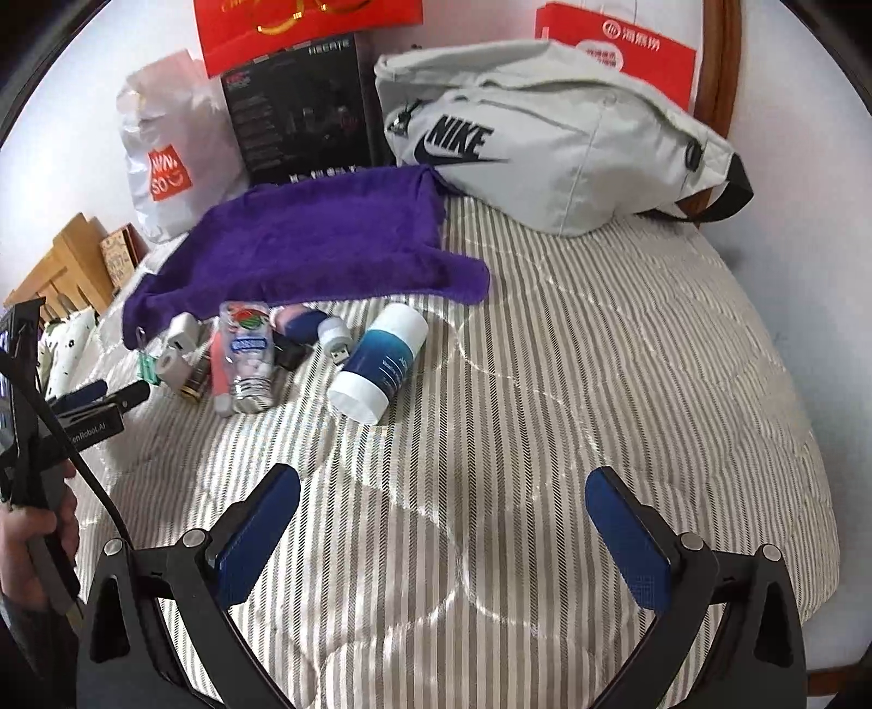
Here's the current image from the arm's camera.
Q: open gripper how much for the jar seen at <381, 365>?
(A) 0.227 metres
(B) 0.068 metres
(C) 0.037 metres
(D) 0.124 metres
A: C
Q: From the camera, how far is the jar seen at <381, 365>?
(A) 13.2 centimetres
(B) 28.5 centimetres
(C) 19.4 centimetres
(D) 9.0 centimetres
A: C
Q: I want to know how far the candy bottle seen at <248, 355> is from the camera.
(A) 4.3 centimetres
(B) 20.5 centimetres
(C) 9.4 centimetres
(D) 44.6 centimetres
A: B
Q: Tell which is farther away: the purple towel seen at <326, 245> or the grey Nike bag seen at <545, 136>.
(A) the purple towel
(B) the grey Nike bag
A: A
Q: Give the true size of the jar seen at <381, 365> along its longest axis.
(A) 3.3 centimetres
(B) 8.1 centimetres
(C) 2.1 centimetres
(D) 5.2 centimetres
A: B
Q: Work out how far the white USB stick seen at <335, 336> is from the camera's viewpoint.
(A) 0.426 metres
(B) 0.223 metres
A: B
